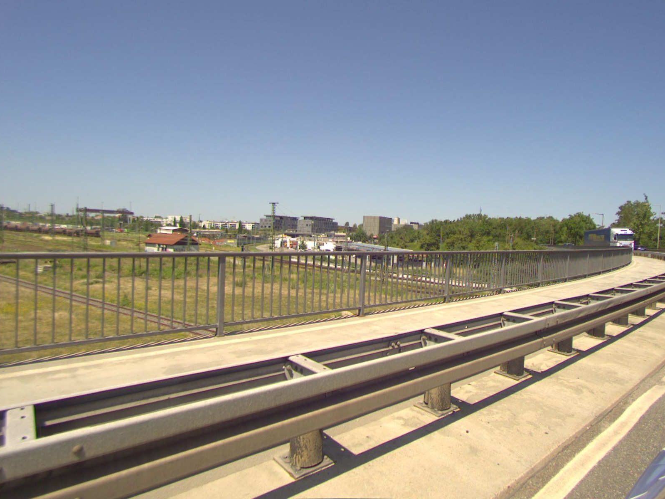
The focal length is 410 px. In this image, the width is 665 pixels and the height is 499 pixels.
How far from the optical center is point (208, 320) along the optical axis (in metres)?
42.3

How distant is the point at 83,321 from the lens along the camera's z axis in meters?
39.7

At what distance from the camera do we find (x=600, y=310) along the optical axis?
502 cm

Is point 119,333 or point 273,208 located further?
point 273,208

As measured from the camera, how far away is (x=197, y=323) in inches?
1652

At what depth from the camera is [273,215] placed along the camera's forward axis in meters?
76.6

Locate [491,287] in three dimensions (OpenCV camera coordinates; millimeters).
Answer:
(3548, 810, 9130)

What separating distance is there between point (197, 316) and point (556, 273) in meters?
38.9

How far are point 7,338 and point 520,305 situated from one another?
1551 inches

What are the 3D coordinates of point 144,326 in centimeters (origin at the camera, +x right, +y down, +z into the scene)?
(-1751, 688, 3912)

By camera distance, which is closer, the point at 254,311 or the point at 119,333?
the point at 119,333

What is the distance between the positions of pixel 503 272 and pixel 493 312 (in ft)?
8.81

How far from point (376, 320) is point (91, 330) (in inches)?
1070

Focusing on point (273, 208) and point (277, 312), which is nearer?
point (277, 312)

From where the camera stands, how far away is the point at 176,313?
4591 centimetres

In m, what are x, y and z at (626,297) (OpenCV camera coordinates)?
(4.01, 0.64, 5.51)

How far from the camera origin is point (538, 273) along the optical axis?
35.9 ft

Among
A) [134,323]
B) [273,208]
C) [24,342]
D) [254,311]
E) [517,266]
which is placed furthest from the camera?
[273,208]

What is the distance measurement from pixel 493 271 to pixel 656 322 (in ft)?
10.0

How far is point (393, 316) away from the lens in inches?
1878

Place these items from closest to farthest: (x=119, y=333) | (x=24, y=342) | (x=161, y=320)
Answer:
(x=24, y=342), (x=119, y=333), (x=161, y=320)

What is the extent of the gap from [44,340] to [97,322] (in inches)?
249

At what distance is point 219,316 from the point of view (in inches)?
1741
